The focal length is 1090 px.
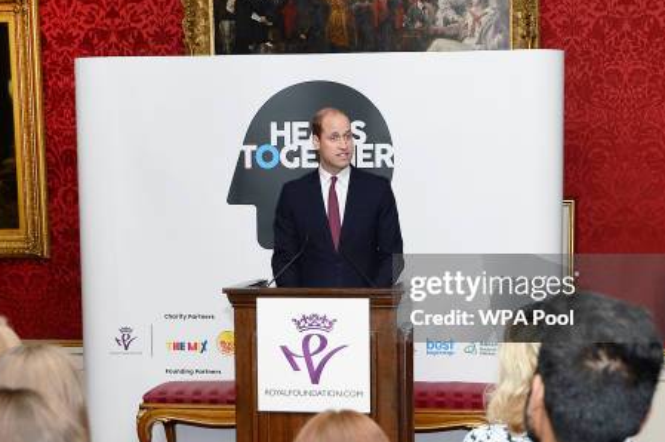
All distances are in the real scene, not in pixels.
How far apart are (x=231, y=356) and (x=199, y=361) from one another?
19cm

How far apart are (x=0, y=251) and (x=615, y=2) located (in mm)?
4444

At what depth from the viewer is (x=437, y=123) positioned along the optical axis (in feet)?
20.0

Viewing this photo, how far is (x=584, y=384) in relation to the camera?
208 centimetres

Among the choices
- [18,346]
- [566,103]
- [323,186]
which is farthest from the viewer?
[566,103]

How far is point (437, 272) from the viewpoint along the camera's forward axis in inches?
242

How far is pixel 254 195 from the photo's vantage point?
6.22m

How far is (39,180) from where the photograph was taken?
7.41 meters

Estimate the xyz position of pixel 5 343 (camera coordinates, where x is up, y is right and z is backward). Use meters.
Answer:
(-0.38, -1.03, -3.40)

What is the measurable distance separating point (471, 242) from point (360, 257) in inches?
27.8

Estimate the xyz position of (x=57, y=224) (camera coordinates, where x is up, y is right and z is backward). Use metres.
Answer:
(-0.03, -1.91, -7.48)

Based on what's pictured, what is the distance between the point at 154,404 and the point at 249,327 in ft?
6.45

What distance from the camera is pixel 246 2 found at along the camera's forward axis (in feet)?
23.3

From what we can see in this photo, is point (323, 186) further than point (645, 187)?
No

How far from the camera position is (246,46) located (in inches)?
280

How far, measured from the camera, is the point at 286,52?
7.06 m

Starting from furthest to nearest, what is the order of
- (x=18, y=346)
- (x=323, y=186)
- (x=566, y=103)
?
(x=566, y=103) > (x=323, y=186) > (x=18, y=346)

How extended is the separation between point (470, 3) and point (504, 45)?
1.12ft

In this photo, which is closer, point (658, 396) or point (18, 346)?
point (18, 346)

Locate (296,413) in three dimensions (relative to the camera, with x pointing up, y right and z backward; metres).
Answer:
(-0.78, -0.15, -4.44)

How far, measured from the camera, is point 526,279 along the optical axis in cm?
497

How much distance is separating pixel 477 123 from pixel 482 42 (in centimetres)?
104

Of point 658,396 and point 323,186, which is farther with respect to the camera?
point 658,396
